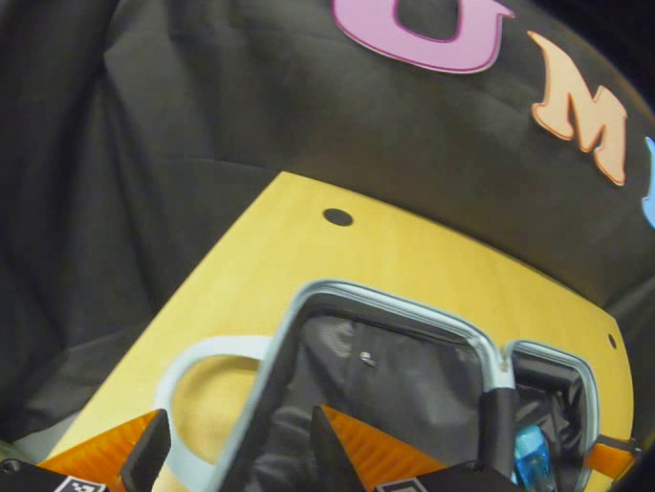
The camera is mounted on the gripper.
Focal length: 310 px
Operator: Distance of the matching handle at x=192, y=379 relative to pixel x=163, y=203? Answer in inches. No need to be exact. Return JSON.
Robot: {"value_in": 20}
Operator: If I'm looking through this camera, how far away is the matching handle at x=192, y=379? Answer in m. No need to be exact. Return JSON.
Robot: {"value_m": 0.23}
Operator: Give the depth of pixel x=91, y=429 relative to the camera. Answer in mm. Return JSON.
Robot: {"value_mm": 157}
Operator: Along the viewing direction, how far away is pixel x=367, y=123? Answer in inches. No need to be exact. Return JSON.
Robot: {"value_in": 21}
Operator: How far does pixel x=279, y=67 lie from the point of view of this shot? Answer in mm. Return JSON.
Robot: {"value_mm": 469}
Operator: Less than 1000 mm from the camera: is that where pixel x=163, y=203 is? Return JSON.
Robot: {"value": true}
